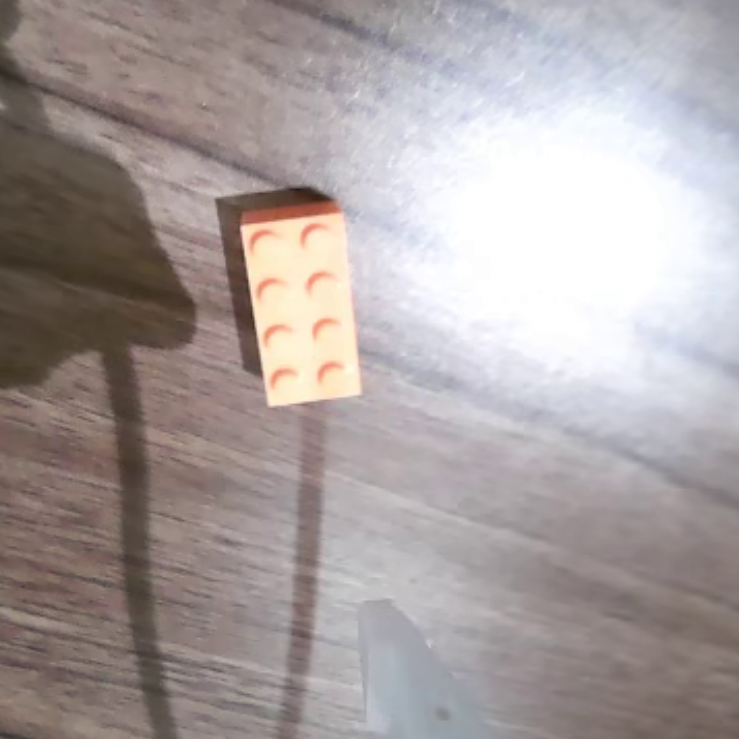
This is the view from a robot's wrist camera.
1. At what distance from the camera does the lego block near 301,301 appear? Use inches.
4.9
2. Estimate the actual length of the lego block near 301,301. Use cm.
3.5
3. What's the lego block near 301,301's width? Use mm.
17
